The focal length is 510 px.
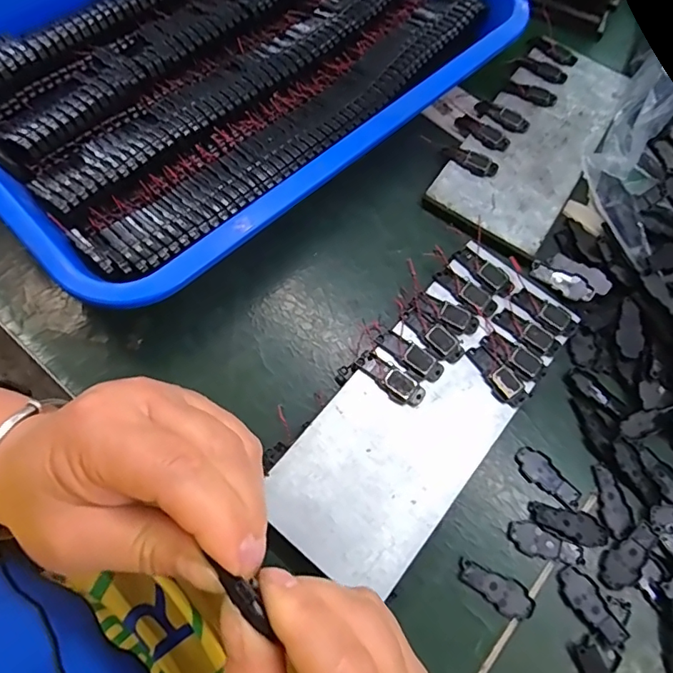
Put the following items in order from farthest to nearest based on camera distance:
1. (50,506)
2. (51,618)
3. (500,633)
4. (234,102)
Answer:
(234,102) → (500,633) → (51,618) → (50,506)

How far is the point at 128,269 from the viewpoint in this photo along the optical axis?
267 millimetres

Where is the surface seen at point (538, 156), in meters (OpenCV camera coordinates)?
(0.140, -0.125, 0.354)

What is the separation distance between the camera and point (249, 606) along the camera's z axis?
162 mm

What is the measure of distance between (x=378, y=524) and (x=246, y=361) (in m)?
0.113

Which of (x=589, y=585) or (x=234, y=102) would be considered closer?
(x=589, y=585)

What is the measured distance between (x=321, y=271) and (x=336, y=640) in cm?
20.8

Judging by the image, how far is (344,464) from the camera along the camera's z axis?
255 mm

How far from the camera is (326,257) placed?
1.037 feet

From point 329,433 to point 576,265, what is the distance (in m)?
0.190

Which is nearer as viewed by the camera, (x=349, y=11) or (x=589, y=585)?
(x=589, y=585)

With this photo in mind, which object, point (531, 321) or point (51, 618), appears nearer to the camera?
point (51, 618)

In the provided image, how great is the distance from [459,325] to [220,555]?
182mm

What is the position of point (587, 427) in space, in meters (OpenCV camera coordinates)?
(0.141, 0.051, 0.286)

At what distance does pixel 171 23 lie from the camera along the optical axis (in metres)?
0.345

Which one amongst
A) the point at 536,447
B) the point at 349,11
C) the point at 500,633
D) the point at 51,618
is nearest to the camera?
the point at 51,618

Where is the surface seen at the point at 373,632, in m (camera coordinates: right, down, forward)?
(0.012, 0.093, 0.160)

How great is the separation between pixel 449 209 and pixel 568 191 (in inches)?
3.43

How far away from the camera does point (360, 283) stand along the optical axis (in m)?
0.312

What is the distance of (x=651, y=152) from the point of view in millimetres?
363

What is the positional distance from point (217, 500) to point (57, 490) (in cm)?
5.5

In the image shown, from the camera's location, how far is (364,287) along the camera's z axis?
311mm

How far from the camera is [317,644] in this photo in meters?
0.149
